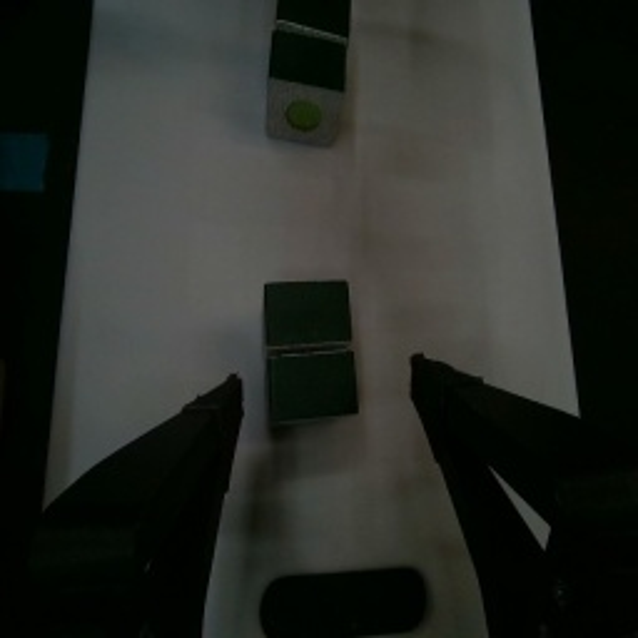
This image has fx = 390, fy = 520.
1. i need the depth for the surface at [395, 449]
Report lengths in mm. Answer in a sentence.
In this image, the depth of the surface at [395, 449] is roughly 164 millimetres.
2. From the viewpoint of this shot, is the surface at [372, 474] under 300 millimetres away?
Yes.
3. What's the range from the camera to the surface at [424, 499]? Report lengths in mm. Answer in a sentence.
The image puts the surface at [424, 499] at a depth of 163 millimetres.
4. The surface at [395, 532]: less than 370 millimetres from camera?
Yes.
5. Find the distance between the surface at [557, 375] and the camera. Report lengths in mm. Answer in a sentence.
By my estimate, the surface at [557, 375] is 181 millimetres from the camera.
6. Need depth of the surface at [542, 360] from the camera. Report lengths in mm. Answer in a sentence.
The distance between the camera and the surface at [542, 360] comes out to 181 millimetres.
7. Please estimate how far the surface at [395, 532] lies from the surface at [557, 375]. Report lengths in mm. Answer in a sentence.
As the crow flies, the surface at [395, 532] to the surface at [557, 375] is 95 millimetres.
